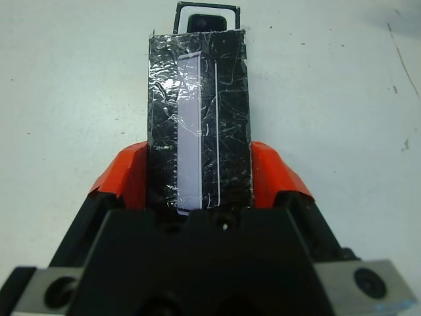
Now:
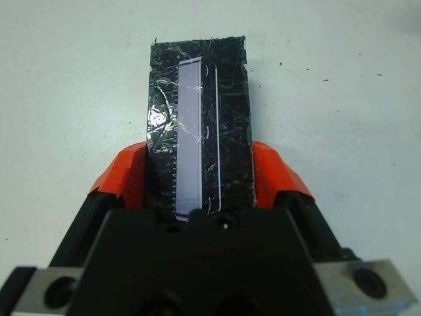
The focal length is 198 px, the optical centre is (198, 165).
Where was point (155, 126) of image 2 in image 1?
moved
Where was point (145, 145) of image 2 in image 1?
on the gripper
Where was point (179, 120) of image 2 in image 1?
moved
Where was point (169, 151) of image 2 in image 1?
moved
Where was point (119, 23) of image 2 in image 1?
out of view
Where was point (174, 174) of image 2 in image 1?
moved
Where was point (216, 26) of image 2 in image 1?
out of view
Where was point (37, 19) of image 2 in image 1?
out of view
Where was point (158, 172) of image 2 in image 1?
moved
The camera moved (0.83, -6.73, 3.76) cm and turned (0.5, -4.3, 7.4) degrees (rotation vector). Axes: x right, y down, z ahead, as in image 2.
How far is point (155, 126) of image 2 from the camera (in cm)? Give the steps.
In image 1: it moved, so can't triangulate
Depth by eye ≈ 12.1 cm
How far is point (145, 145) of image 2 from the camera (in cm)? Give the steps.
In image 1: it moves with the camera, so can't triangulate
Depth by eye ≈ 11.8 cm
